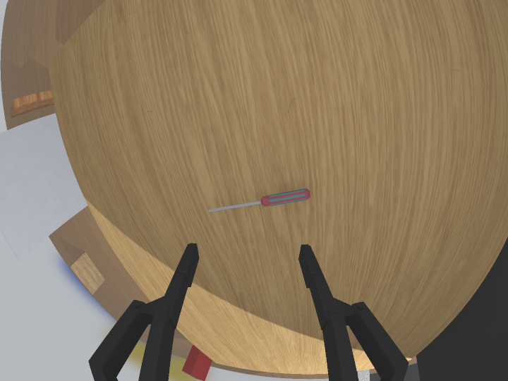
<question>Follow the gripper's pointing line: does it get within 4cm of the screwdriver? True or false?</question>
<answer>true</answer>
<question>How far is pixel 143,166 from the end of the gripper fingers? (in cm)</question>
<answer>18.5</answer>
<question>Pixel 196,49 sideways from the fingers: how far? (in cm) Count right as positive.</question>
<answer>-5.1</answer>
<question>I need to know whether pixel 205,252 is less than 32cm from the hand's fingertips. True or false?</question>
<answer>true</answer>
